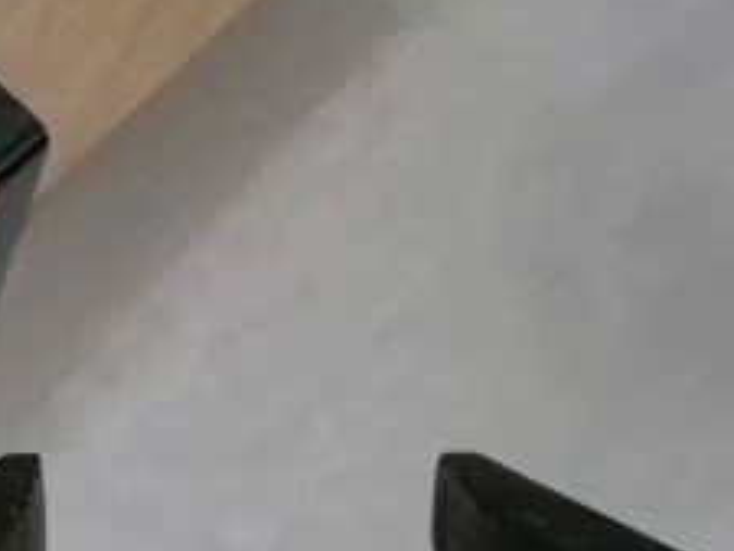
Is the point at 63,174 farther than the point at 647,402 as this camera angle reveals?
No

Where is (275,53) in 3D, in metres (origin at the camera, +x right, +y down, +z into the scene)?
(-0.036, -0.083, 0.403)

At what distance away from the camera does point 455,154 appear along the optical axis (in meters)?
0.421

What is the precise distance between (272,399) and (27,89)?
18.6 centimetres

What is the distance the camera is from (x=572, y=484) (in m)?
0.379

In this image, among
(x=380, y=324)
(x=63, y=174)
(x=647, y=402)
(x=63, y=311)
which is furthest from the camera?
(x=647, y=402)

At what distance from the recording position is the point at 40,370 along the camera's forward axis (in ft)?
1.011

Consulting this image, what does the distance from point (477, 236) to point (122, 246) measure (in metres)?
0.137

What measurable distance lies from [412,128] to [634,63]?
12.4cm

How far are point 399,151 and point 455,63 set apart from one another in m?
0.055

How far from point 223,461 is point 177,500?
20mm

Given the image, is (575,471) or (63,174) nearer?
(63,174)

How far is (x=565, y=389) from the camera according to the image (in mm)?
395

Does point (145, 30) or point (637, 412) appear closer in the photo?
point (145, 30)

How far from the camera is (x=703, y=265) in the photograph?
452 millimetres

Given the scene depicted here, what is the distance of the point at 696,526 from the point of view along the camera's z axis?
0.395m

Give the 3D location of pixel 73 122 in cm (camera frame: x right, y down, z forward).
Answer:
(-4.9, -2.6, 17.1)

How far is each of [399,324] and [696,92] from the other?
0.201 m

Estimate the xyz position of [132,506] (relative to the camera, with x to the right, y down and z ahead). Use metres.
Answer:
(-0.069, 0.068, 0.303)

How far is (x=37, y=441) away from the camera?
298 millimetres

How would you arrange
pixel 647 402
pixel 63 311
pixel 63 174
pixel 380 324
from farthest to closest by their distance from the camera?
pixel 647 402
pixel 380 324
pixel 63 311
pixel 63 174

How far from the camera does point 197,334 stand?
13.29 inches

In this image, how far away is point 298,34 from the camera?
412 millimetres
